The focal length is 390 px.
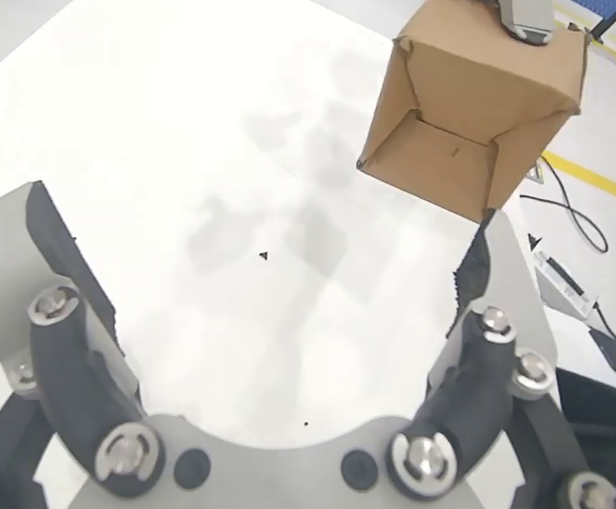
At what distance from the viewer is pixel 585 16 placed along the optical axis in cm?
265.1

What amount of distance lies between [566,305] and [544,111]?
4.407 ft

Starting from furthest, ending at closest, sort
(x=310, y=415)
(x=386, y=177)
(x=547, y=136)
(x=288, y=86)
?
1. (x=288, y=86)
2. (x=310, y=415)
3. (x=386, y=177)
4. (x=547, y=136)

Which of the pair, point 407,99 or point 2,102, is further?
point 2,102

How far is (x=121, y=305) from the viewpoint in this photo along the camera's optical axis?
272 mm

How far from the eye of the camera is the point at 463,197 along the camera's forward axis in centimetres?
20.9

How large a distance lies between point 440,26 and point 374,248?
0.789ft

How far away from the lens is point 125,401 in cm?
7.2

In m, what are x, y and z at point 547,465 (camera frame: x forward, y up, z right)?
(0.075, -0.037, 0.042)

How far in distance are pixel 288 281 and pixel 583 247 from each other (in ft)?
5.352

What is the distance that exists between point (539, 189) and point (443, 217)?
145.6cm

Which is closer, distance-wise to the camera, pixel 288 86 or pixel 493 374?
pixel 493 374

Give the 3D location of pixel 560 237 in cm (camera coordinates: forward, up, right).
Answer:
(154.0, 6.6, 96.5)

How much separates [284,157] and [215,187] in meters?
0.085

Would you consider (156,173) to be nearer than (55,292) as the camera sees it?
No

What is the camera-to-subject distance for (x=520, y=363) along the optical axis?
0.272ft

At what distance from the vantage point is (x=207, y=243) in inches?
12.59

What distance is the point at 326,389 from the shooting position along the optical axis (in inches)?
12.09

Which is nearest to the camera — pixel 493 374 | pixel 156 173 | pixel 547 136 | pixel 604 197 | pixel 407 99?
pixel 493 374

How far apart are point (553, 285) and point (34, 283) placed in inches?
57.29

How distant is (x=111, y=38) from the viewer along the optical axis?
1.223 feet

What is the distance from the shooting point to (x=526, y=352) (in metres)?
0.085

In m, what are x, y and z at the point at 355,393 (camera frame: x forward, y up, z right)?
(0.315, -0.104, 0.036)
